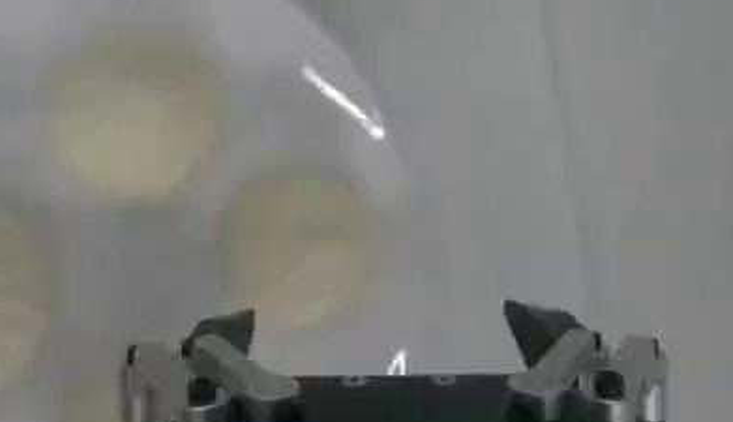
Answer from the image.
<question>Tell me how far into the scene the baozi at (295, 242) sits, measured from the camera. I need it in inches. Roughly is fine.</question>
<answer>13 in.</answer>
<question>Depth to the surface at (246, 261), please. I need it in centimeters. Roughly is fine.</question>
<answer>31 cm.</answer>
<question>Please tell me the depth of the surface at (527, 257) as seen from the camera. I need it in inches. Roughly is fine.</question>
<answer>17 in.</answer>
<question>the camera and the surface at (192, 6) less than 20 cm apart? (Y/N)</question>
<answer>N.</answer>
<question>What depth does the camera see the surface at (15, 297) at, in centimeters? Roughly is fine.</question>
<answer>25 cm.</answer>
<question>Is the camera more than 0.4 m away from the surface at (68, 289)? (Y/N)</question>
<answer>N.</answer>
